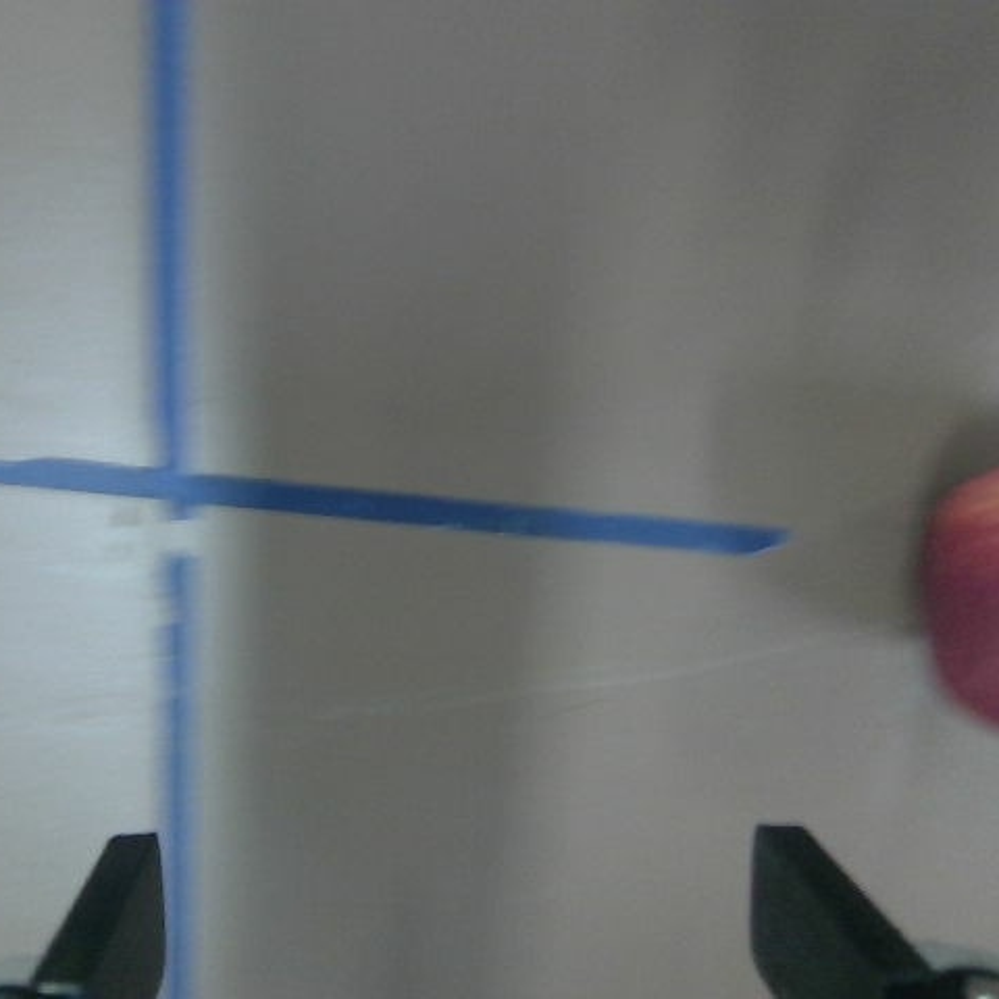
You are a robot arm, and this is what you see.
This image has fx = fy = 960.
Looking through the camera, the red apple near (979, 567) is about 28.6 cm away.
The side-to-side move that centers the gripper on the red apple near (979, 567) is 16.7 cm to the right.
